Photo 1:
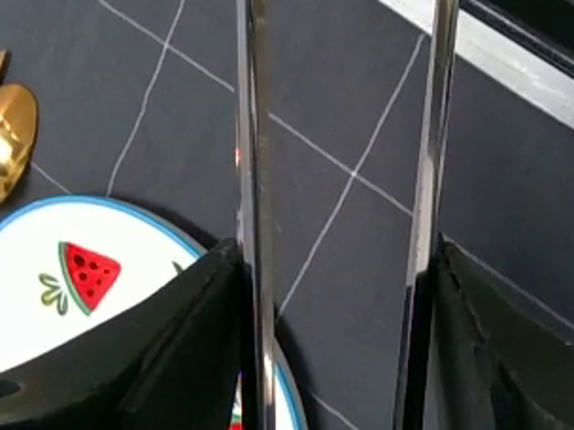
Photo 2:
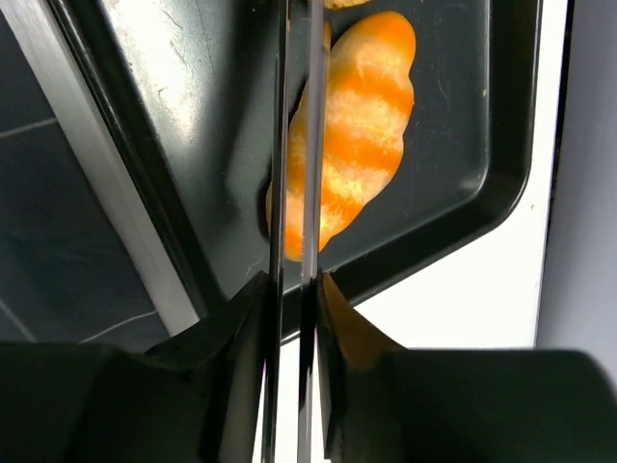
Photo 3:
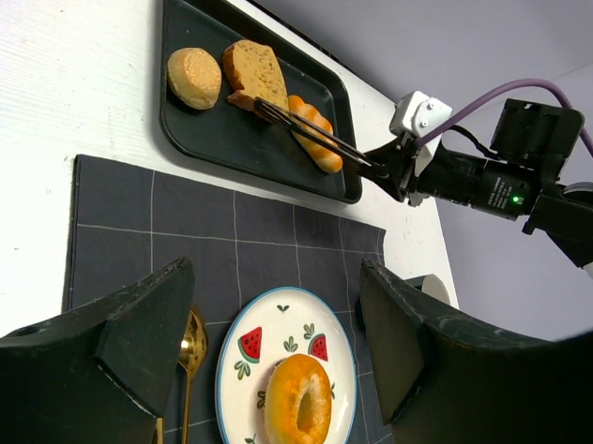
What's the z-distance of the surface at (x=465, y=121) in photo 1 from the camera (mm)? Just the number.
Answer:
237
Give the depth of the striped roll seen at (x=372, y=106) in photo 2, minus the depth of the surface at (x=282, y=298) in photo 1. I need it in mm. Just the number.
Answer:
-122
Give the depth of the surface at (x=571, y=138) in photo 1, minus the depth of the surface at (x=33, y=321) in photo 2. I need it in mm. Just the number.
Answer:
49
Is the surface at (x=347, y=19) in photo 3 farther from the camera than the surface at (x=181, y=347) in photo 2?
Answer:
Yes.
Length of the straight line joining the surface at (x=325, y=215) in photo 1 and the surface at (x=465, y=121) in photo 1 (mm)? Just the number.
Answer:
66
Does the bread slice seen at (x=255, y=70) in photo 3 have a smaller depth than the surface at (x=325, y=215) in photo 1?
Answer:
No.
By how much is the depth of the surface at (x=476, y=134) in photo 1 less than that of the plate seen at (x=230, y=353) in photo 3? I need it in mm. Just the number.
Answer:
120
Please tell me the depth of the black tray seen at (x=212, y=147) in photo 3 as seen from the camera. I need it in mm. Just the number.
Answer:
424
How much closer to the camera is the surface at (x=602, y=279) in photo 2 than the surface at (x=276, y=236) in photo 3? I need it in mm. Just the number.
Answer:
118
